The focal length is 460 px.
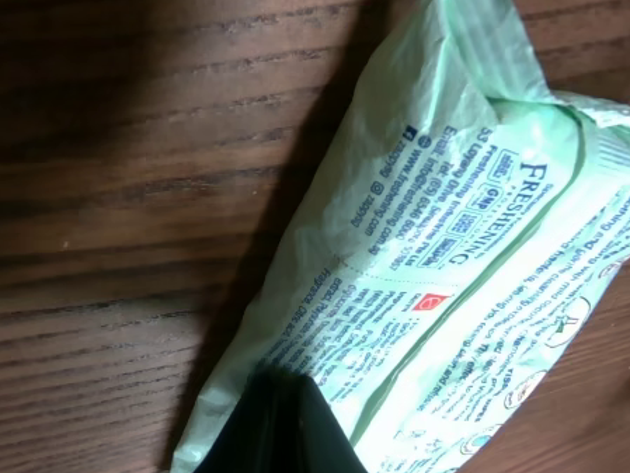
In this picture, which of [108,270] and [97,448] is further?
[97,448]

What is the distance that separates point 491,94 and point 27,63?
6.3cm

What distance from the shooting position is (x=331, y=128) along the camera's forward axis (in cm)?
8.1

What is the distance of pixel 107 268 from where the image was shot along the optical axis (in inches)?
3.12

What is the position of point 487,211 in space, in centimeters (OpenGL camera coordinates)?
(2.6, 0.4, -7.0)

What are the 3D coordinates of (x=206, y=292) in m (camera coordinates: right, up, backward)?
(-0.022, -0.011, -0.091)

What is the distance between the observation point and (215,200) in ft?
0.26

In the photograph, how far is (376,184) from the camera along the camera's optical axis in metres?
0.07

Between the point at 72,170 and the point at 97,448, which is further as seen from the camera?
the point at 97,448

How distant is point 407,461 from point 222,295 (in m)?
0.06

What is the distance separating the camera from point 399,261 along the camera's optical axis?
0.07 metres

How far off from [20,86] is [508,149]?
6.7 cm

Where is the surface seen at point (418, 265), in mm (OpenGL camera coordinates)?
(17, -5, -75)

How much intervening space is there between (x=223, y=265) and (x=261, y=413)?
0.03 metres

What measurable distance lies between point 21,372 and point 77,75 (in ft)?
0.20

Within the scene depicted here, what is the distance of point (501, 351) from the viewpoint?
0.312 ft

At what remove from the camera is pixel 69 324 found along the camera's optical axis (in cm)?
8.3

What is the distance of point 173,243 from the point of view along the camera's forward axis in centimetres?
8.2

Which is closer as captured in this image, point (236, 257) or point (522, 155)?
point (522, 155)

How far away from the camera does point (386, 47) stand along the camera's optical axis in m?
0.07

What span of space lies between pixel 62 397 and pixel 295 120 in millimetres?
74
